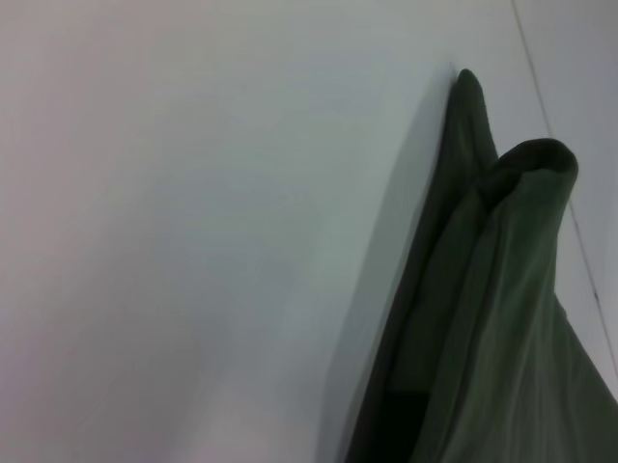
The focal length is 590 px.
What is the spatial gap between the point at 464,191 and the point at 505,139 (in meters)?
0.090

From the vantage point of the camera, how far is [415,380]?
25.4cm

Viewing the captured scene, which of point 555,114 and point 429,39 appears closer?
point 429,39

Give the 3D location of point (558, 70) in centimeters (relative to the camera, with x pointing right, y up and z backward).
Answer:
(21.1, 13.5, -48.9)

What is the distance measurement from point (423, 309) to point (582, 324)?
1.123 feet

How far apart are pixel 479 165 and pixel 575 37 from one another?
32.8 centimetres

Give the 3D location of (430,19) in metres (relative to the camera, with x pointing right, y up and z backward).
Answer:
(0.061, 0.103, -0.283)

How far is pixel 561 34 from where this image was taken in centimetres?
50.3

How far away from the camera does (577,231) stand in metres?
0.540

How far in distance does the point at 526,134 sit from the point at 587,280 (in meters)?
0.232

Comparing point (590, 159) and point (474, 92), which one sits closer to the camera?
point (474, 92)

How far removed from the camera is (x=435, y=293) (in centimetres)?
27.2

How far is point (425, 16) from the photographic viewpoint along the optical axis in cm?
27.9

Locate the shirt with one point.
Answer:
(502, 290)

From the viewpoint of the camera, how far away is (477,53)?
1.085 ft

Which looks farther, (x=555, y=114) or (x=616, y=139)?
(x=616, y=139)

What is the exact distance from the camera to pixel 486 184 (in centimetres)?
30.4

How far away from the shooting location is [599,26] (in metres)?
0.663
